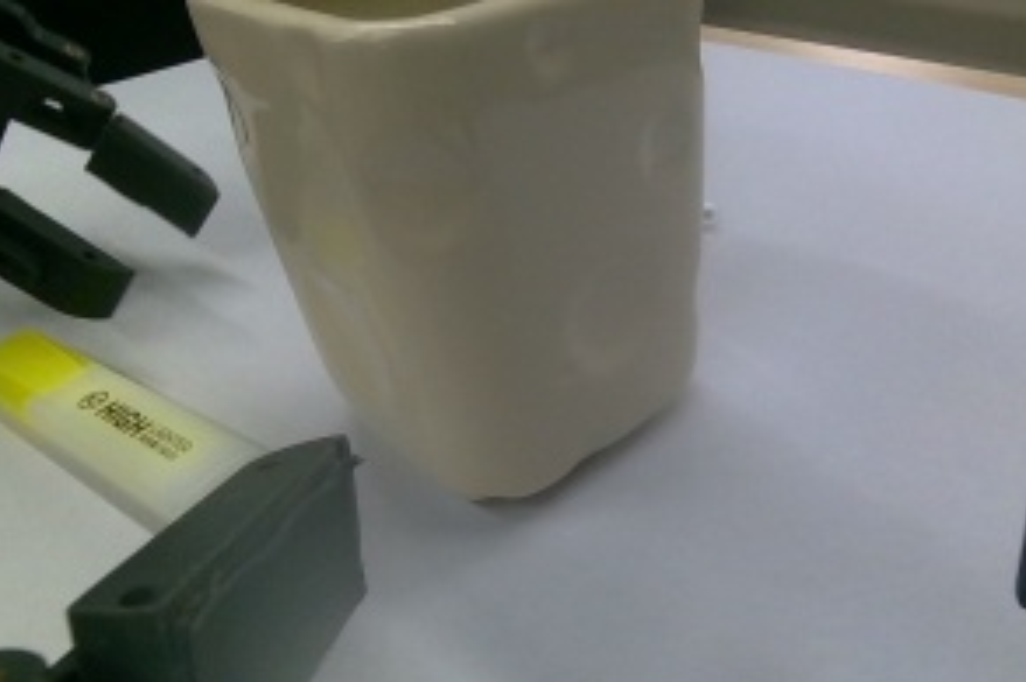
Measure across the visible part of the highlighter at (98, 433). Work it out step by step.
Physical span ≈ 2.8 cm
Edges: (77, 475), (127, 379)
Span in pixels = √((127 - 77)² + (475 - 379)²) = 108 px
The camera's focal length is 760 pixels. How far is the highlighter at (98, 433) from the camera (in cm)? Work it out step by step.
Depth = focal length · physical span / span in pixels = 760 · 2.8 / 108 = 19.7 cm
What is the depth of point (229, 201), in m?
0.327
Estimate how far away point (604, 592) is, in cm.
16.4
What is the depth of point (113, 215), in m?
0.325
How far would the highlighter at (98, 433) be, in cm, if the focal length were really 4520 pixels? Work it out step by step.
Depth = focal length · physical span / span in pixels = 4520 · 2.8 / 108 = 117.2 cm
